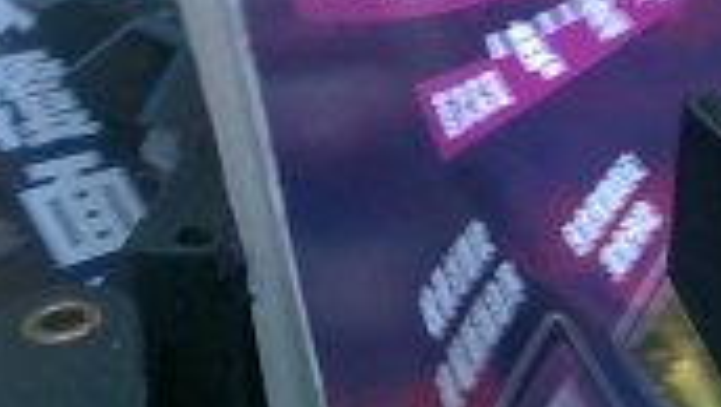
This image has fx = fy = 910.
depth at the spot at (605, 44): 17 centimetres
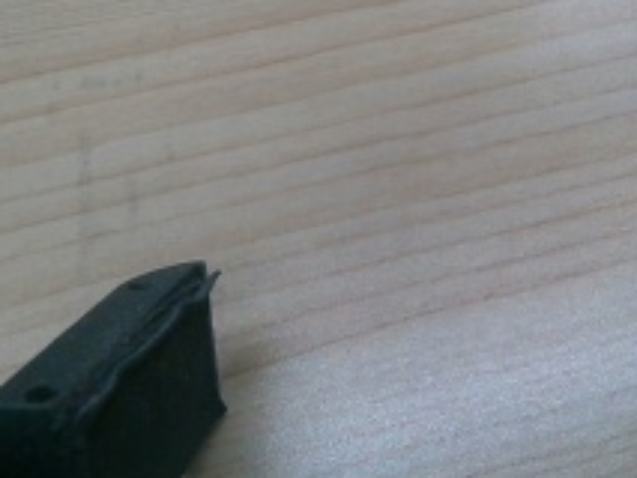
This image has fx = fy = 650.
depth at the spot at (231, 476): 10 centimetres
